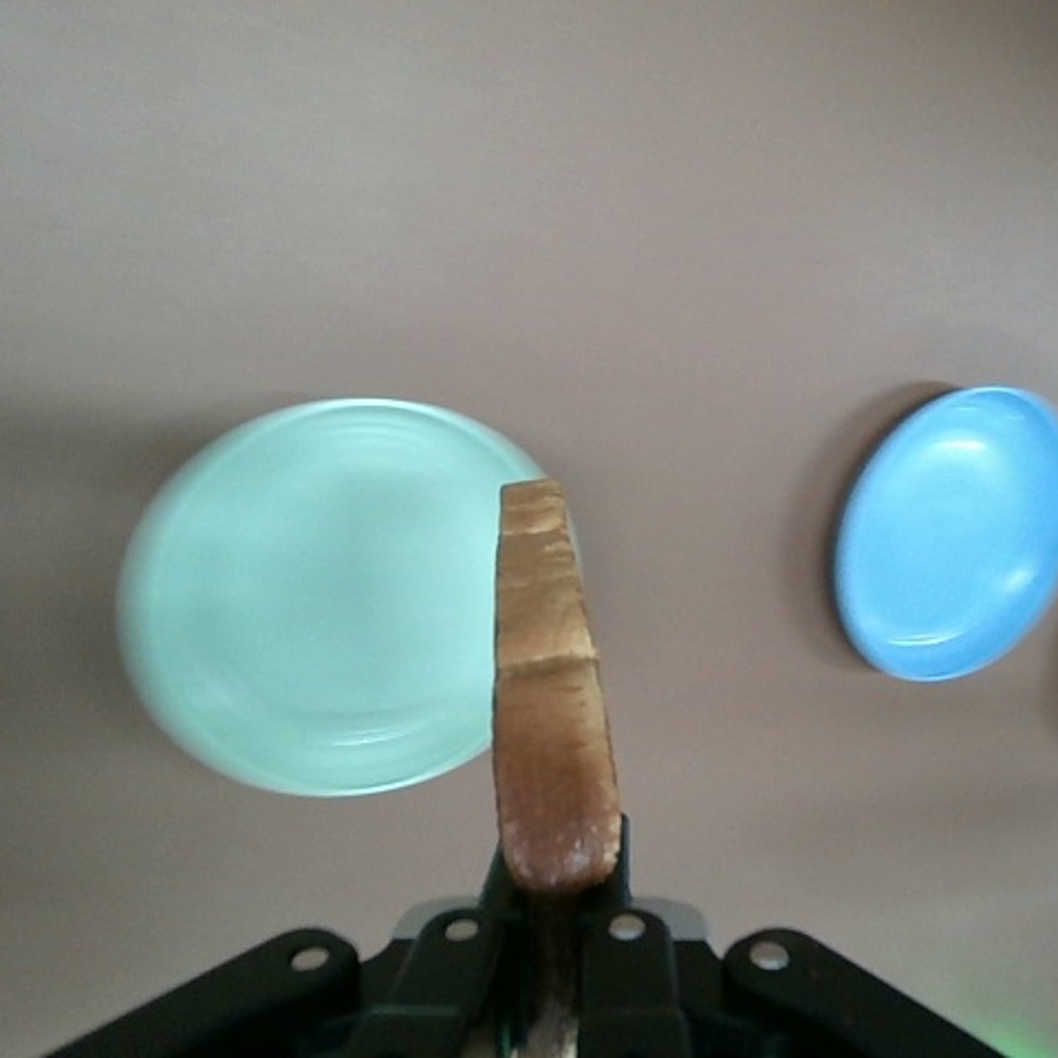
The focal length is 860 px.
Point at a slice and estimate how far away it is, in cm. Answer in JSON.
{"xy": [556, 708], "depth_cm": 13.2}
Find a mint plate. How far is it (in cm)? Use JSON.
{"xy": [303, 596], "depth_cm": 41.1}
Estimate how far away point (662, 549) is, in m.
0.49
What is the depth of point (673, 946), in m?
0.12
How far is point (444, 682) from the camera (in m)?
0.45
